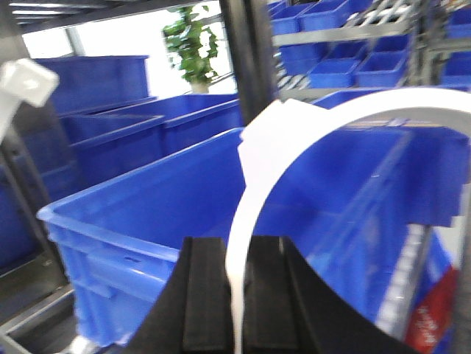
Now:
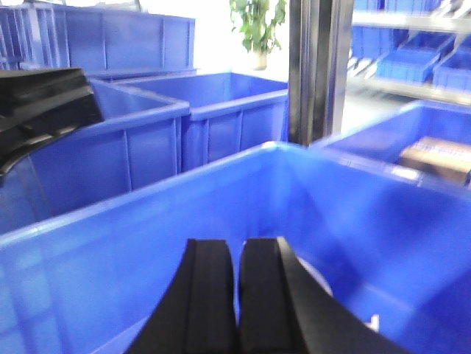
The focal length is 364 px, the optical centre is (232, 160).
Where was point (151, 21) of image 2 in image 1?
[110, 63]
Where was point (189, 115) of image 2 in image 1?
[164, 124]
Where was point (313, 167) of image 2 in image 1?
hidden
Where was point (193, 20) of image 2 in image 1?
[147, 56]
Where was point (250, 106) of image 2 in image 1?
[210, 113]
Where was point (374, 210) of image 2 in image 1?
[313, 154]
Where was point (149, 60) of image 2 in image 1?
[113, 96]
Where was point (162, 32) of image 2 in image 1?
[120, 71]
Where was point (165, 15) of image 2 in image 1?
[119, 56]
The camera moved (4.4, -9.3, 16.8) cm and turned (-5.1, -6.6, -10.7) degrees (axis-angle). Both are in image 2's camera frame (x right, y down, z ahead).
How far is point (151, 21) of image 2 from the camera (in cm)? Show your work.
Match in image 1: (110, 63)
Lens distortion: small
Without the rotation = (110, 63) rotated by (5.1, 6.6, 10.7) degrees = (175, 13)
Parallax in x = 175 - 151 = 24 px
Pixels from centre = 175 - 232 = -57 px
Depth = (focal length × move right - pixels from centre × move ahead) / parallax = (364 × 4.4 - (-57) × 16.8) / 24 = (1601.6 - (-957.6)) / 24 = 2559.2 / 24 = 106.6 cm
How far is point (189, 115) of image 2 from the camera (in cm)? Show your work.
Match in image 1: (164, 124)
Lens distortion: small
Without the rotation = (164, 124) rotated by (5.1, 6.6, 10.7) degrees = (217, 84)
Parallax in y = 84 - 115 = -31 px
Pixels from centre = 84 - 160 = -76 px
Depth = (focal length × move down - pixels from centre × move ahead) / parallax = (364 × (-9.3) - (-76) × 16.8) / (-31) = (-3385.2 - (-1276.8)) / (-31) = -2108.4 / (-31) = 68.0 cm
